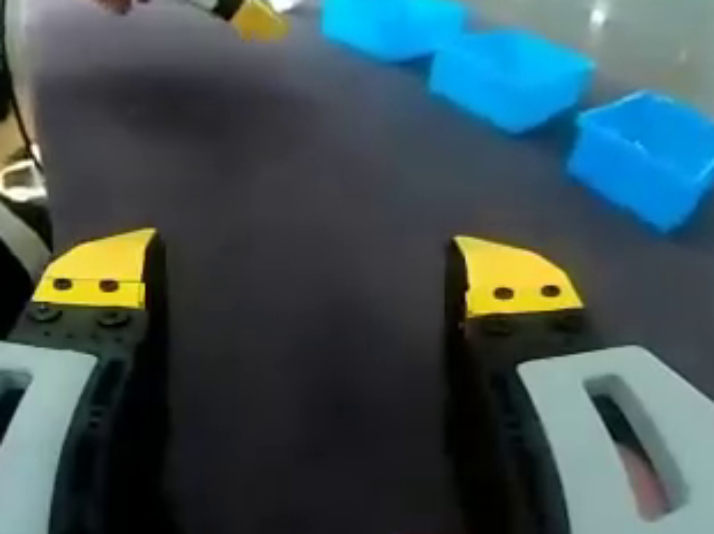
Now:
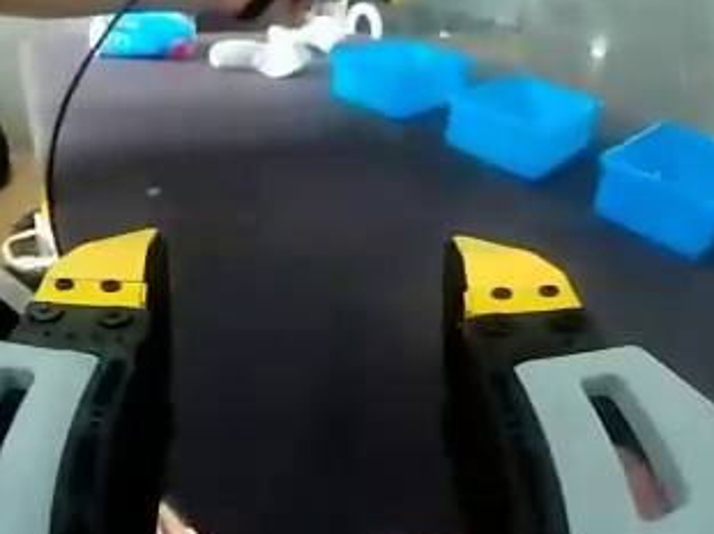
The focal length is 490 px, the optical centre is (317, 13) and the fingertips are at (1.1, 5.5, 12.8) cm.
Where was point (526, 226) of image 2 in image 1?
[498, 177]
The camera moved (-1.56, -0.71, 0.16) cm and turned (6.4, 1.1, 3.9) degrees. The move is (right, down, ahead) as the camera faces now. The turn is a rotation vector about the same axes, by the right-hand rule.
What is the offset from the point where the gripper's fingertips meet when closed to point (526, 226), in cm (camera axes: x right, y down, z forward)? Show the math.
Match in image 1: (498, 177)
Lens distortion: too large to triangulate
Depth by eye ≈ 31.7 cm
Right of the camera ≈ 15.6 cm
Down from the camera ≈ 16.0 cm
From the fingertips = (right, down, depth) - fingertips = (15.6, 16.0, 31.7) - (1.1, 5.5, 12.8) = (14.5, 10.5, 18.9) cm
Between the fingers? no
